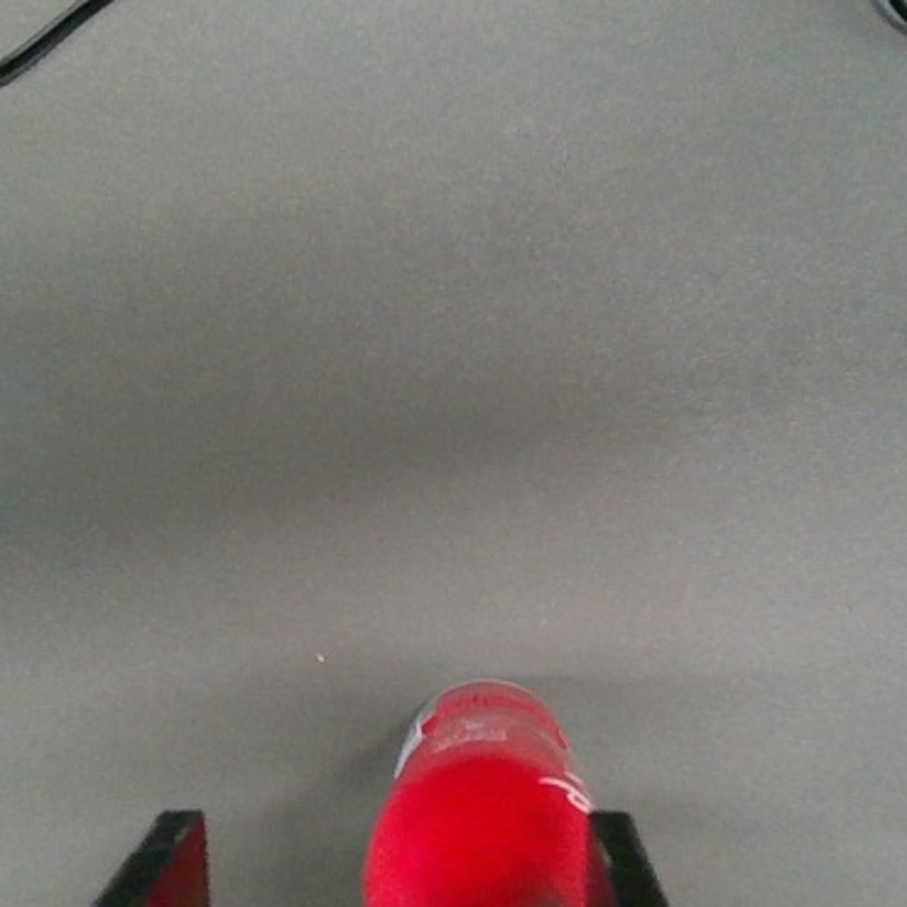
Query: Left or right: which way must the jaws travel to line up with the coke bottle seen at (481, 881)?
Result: right
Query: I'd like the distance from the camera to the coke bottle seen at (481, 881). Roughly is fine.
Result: 16 cm
